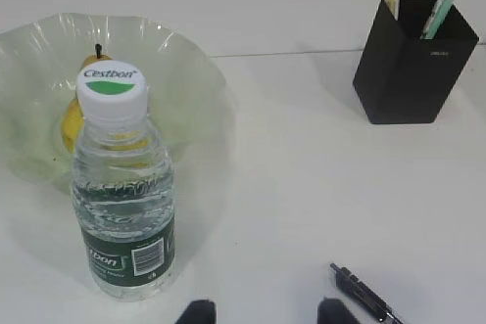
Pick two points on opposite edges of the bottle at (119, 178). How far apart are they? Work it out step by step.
Real span ≈ 5.4 cm
Opposite edges: (71, 180), (173, 177)
Apparent span = sqrt((173 - 71)^2 + (180 - 177)^2) = 102 px
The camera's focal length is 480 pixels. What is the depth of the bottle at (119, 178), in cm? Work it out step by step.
Depth = focal length * real span / apparent span = 480 * 5.4 / 102 = 25.4 cm
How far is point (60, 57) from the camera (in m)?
0.46
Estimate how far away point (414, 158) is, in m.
0.48
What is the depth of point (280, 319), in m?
0.36
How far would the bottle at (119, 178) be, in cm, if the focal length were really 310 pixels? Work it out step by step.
Depth = focal length * real span / apparent span = 310 * 5.4 / 102 = 16.4 cm
